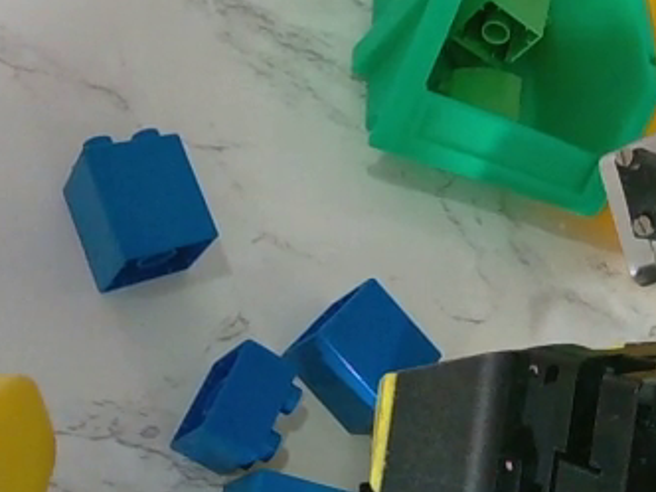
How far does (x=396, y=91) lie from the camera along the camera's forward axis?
0.971ft

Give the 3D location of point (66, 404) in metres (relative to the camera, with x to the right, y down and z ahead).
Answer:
(-0.077, 0.047, 0.248)

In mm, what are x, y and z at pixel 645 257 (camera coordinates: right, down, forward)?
(85, 3, 200)

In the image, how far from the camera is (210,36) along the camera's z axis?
0.322m

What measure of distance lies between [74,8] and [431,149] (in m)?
0.147

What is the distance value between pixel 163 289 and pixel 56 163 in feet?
0.183

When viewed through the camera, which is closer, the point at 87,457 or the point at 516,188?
the point at 87,457

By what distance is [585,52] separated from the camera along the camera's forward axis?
36.7cm

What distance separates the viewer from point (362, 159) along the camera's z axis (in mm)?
335

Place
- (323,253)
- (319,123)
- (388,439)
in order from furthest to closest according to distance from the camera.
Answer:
(319,123), (323,253), (388,439)

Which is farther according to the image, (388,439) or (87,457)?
(87,457)

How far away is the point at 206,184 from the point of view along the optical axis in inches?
11.69

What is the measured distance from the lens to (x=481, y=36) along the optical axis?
1.157 feet

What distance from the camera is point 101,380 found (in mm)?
255

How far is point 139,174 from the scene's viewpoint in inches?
9.89

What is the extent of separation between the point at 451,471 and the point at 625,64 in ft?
0.728

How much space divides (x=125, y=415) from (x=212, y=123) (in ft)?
0.376

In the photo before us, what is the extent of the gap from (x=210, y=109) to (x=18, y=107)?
69 mm

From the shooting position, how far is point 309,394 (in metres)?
0.284

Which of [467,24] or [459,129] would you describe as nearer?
[459,129]

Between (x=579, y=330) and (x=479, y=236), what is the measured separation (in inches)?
2.64

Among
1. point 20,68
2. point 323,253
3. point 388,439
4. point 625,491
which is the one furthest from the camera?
point 323,253

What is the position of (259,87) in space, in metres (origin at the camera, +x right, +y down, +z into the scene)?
(-0.028, -0.066, 0.324)
